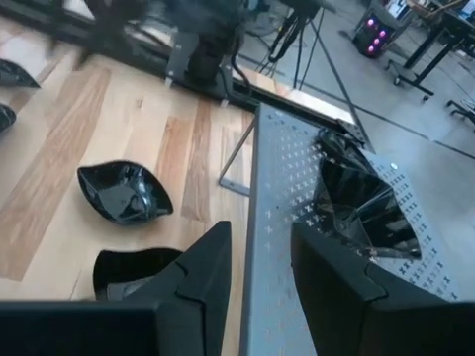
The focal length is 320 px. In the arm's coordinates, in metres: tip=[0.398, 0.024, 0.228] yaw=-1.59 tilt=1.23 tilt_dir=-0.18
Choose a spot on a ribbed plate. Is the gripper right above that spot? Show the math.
Ribbed plate: pixel (360, 198)
Going straight down, the gripper lands: below the image
Error right in the image ≈ 0.159 m
Error up in the image ≈ 0.149 m
Image right, in the arm's axes = (cos(yaw), sin(yaw)) = (cos(-1.59), sin(-1.59)) = (-0.019, -1.000)
Image up, in the arm's axes = (-sin(yaw), cos(yaw)) = (1.000, -0.019)
Move = error right * image right + error up * image up = 0.159 * (-0.019, -1.000) + 0.149 * (1.000, -0.019) = (0.146, -0.162) m
Target = tip + move = (0.398, 0.024) + (0.146, -0.162) = (0.544, -0.138) m
Length of the move = sqrt(0.146^2 + (-0.162)^2) = 0.218 m
Lined up (within 0.02 m)? 0.218 >= 0.02, so no
